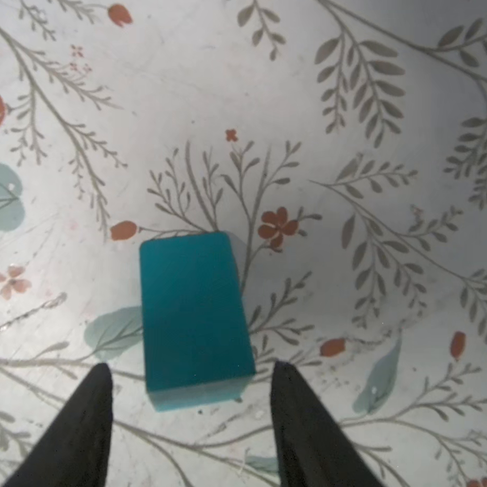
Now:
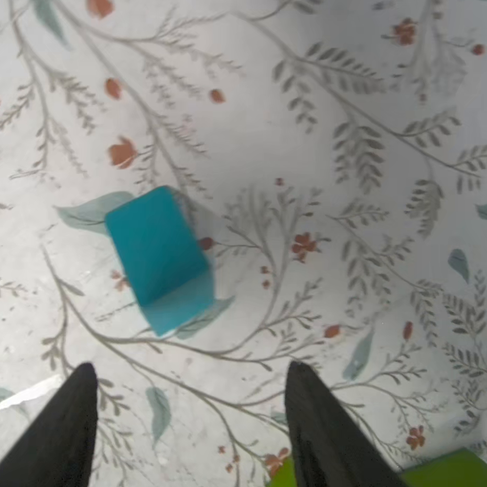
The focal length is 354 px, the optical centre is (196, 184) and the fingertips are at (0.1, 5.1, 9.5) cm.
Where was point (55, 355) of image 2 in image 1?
out of view
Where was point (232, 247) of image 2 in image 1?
[165, 233]
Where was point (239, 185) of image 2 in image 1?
[167, 145]
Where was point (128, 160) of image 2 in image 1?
out of view
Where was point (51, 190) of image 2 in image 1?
out of view
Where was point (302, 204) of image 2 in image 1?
[272, 167]
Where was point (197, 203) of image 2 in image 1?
[106, 173]
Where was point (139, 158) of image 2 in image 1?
[12, 115]
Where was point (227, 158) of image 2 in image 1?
[146, 106]
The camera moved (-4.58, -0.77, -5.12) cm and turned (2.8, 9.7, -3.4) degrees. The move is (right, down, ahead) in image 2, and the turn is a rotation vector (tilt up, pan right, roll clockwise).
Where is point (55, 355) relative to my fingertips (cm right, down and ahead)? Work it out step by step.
Same point in image 1: out of view, so can't triangulate
Depth by eye ≈ 14.2 cm
Right of the camera ≈ -5.7 cm
Down from the camera ≈ 6.4 cm
Offset = (right, down, depth) - fingertips = (-5.7, 6.4, 14.2) - (0.1, 5.1, 9.5) = (-5.8, 1.3, 4.7) cm
Is that point where the fingertips would close? no
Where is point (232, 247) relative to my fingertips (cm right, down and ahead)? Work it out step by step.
Same point in image 1: (165, 233)
Lens distortion: small
Without the rotation = (165, 233) rotated by (-2.8, -9.7, 3.4) degrees = (99, 249)
Disparity in x = 99 - 232 = -133 px
Pixels from centre = 99 - 196 = -97 px
Depth = (focal length × move right - pixels from centre × move ahead) / disparity = (354 × (-4.58) - (-97) × (-5.12)) / (-133) = (-1621.32 - 496.64) / (-133) = -2117.96 / (-133) = 15.9 cm
Right of the camera ≈ 1.6 cm
Down from the camera ≈ 2.6 cm
Offset = (right, down, depth) - fingertips = (1.6, 2.6, 15.9) - (0.1, 5.1, 9.5) = (1.5, -2.5, 6.4) cm
Is that point where the fingertips would close? no
